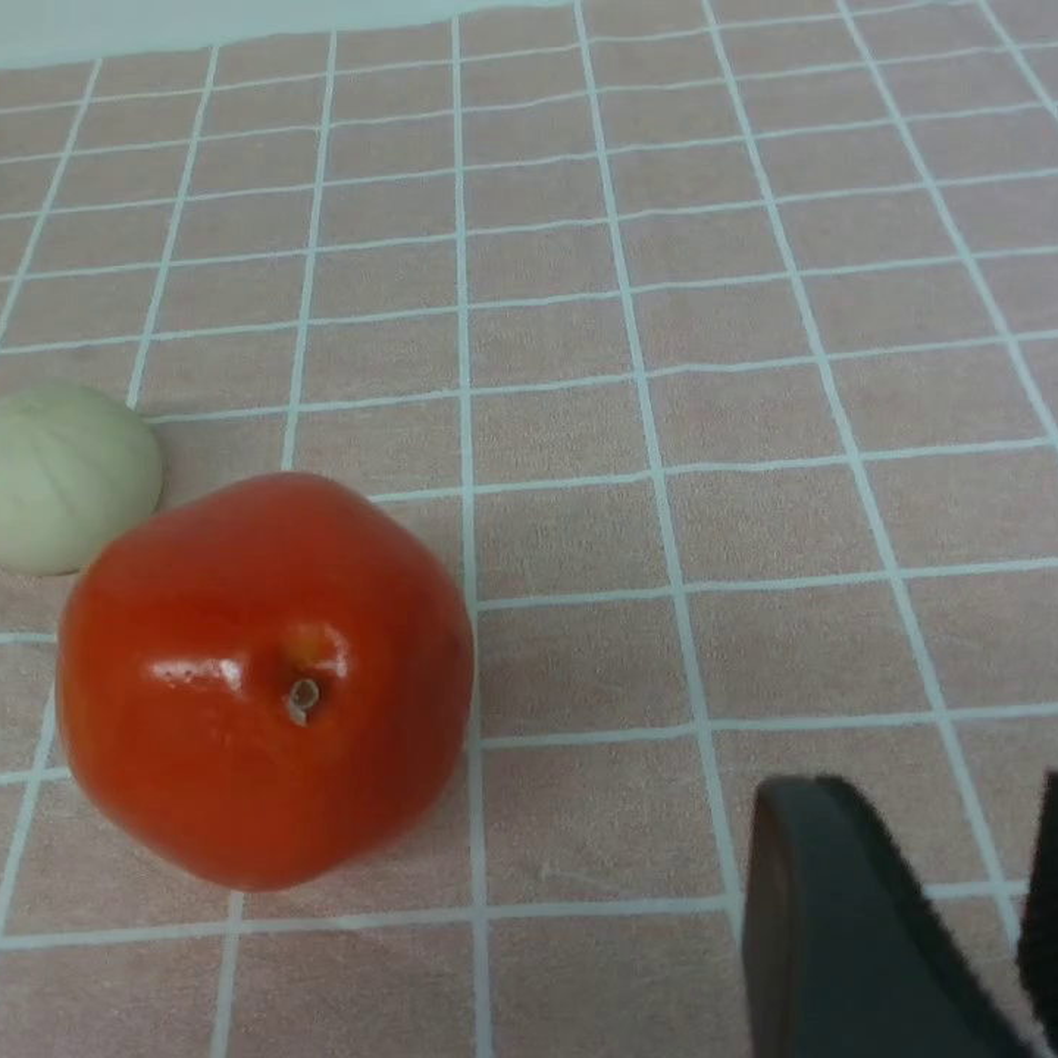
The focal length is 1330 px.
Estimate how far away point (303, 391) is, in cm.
38.1
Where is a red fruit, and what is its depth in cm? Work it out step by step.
Pixel: (262, 637)
Edge pixels: (72, 772), (459, 592)
Span in pixels = sqrt((459 - 72)**2 + (772 - 592)**2) = 427 px
Physical span ~ 7.8 cm
Depth = focal length * physical span / span in pixels = 1330 * 7.8 / 427 = 24.3 cm
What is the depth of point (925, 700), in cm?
28.1
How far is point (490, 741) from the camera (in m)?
0.289
